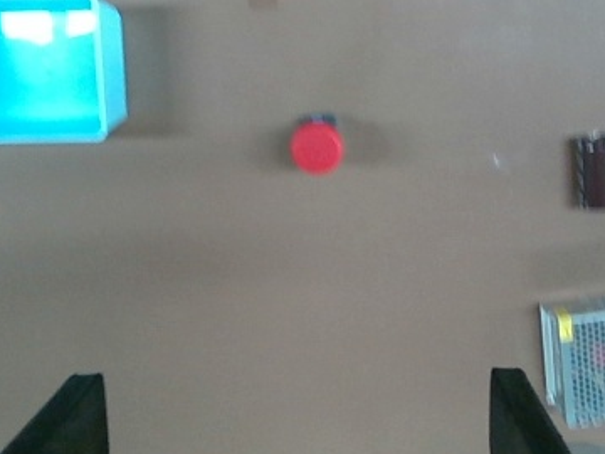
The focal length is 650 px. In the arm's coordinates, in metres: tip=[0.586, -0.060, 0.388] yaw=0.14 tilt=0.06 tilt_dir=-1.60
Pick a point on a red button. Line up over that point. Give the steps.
Red button: pixel (316, 148)
Spot straight below the gripper: (334, 158)
Offset right in the picture ≈ -0.013 m
Offset up in the picture ≈ 0.008 m
Picture right, in the arm's axes = (cos(yaw), sin(yaw)) = (cos(0.14), sin(0.14)) = (0.990, 0.140)
Picture up, in the arm's axes = (-sin(yaw), cos(yaw)) = (-0.140, 0.990)
Move = offset right · picture right + offset up · picture up = -0.013 · (0.990, 0.140) + 0.008 · (-0.140, 0.990) = (-0.014, 0.006) m
Goal = tip + move = (0.586, -0.060) + (-0.014, 0.006) = (0.572, -0.054) m
Distance to move = √((-0.014)² + 0.006²) = 0.015 m
Already lined up (within 0.02 m)? 0.015 < 0.02, so yes
